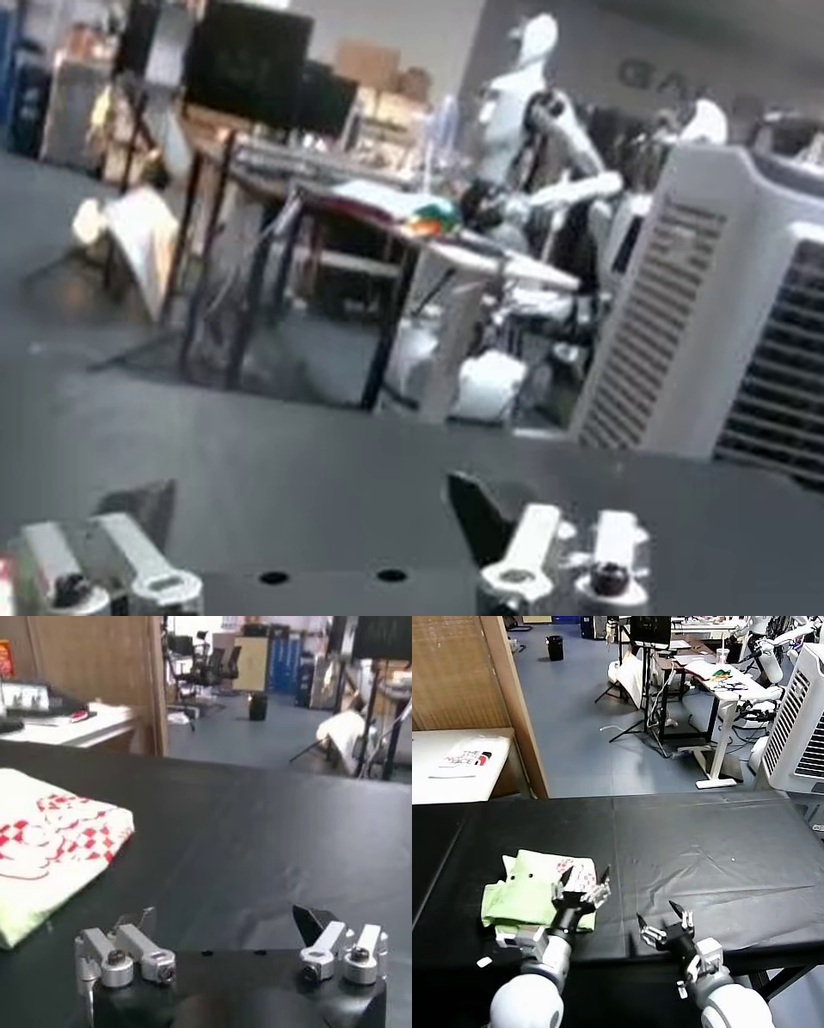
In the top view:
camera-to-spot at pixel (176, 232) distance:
3.42 meters
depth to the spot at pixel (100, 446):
0.52 meters
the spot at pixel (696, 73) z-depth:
7.56 meters
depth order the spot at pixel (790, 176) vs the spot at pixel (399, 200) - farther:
the spot at pixel (399, 200)
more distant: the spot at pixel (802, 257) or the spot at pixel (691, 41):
the spot at pixel (691, 41)
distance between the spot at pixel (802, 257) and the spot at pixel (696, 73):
6.77 meters
